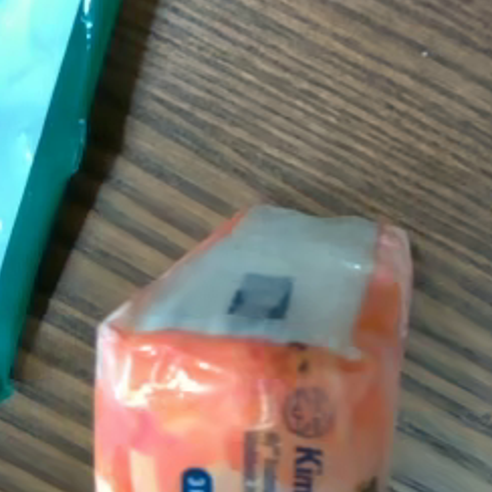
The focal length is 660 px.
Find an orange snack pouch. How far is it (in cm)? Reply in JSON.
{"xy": [253, 349], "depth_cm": 5.5}
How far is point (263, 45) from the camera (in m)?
0.093
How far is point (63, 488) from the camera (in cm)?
12.4
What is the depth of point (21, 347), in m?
0.115
